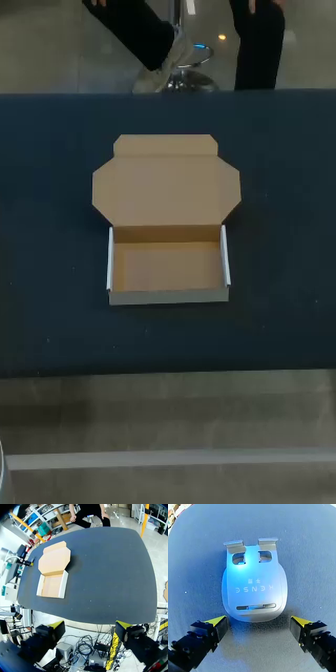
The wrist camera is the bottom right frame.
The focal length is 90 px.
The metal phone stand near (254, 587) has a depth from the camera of 95 mm.
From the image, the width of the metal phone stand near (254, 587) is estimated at 83 mm.
